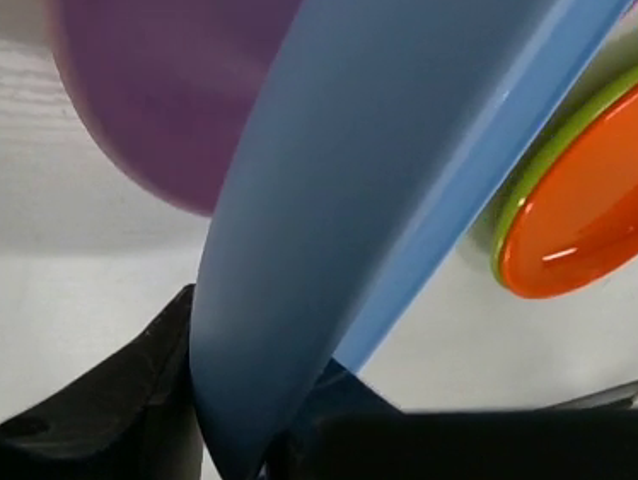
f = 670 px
**Find which of the spot at (493, 400) and the spot at (101, 356) lies farther from the camera.**
The spot at (493, 400)

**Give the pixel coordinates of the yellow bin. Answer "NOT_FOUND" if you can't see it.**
NOT_FOUND

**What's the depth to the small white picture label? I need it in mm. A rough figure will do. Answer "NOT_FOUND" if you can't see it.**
NOT_FOUND

**From the camera, how far is the spot at (347, 301)? I need it in mm. A rough figure will do.**
71 mm

**Find the lime green plate and give the pixel. Answer "NOT_FOUND" if you can't see it.**
(592, 101)

